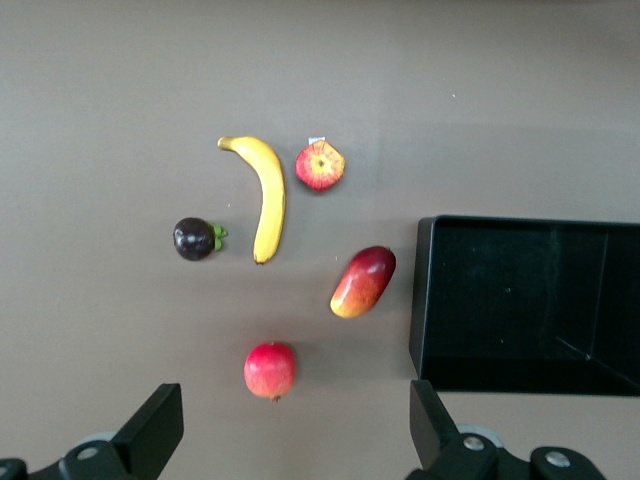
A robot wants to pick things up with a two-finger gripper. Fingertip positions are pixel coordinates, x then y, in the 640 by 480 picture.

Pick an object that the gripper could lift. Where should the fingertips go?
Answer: [[338, 268], [387, 293]]

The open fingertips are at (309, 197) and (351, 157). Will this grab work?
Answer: Yes

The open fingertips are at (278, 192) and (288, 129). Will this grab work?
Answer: No

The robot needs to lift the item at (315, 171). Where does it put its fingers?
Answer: [[290, 160], [348, 174]]

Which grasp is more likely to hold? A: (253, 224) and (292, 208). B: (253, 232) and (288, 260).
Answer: A

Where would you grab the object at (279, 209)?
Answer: [[258, 198], [291, 191]]

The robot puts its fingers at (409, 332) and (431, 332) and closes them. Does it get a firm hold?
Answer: No

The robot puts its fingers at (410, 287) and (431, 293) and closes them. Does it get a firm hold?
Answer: Yes

